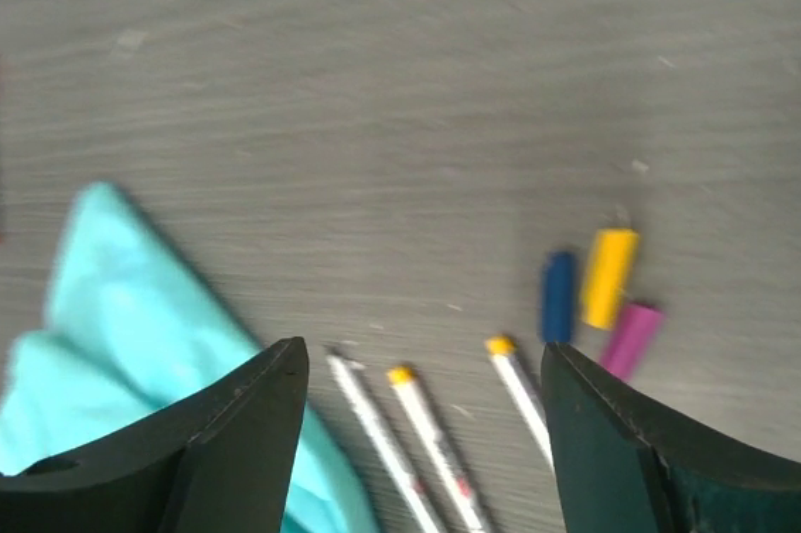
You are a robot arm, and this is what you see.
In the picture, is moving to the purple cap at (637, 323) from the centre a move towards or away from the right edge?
towards
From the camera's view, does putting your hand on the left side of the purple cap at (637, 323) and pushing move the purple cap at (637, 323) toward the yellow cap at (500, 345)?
no
